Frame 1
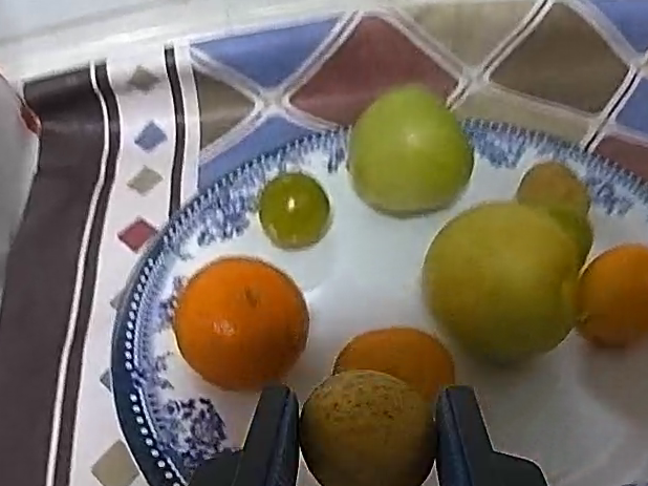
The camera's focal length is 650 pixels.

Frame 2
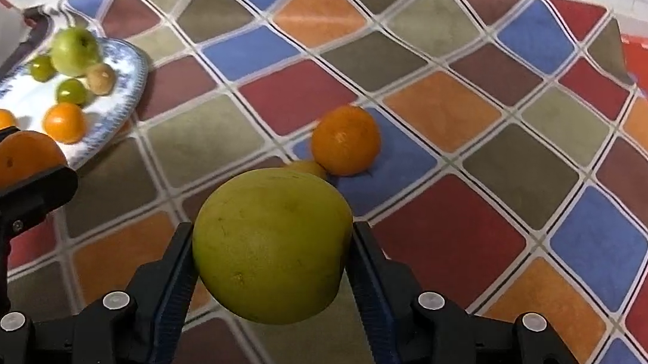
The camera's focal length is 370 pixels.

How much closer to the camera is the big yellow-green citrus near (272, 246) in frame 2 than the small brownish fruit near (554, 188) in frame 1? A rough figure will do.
6 inches.
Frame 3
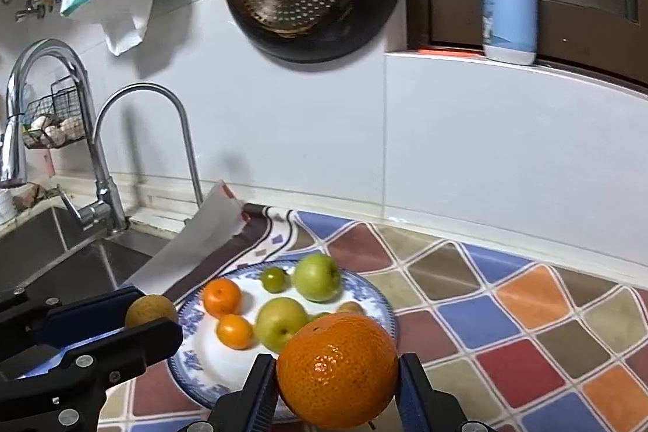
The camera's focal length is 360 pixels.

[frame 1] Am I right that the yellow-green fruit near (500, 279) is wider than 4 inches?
No.
